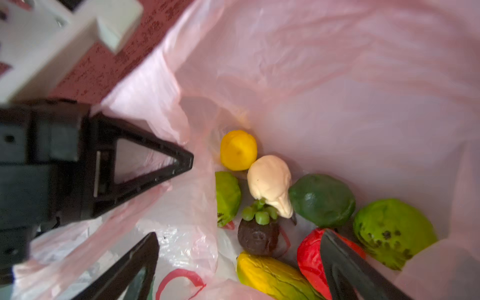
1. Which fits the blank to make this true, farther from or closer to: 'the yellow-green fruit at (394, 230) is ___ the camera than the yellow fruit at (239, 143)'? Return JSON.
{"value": "closer to"}
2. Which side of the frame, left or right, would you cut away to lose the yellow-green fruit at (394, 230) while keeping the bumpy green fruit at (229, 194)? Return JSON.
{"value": "right"}
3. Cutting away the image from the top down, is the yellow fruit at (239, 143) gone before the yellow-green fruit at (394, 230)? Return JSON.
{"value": "yes"}
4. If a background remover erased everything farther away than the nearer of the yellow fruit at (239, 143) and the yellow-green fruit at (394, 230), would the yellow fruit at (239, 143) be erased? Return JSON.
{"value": "yes"}
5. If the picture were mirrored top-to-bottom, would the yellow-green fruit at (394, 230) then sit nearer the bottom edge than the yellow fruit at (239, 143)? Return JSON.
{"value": "no"}
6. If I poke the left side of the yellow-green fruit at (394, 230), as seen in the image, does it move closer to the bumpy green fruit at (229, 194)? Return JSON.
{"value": "no"}
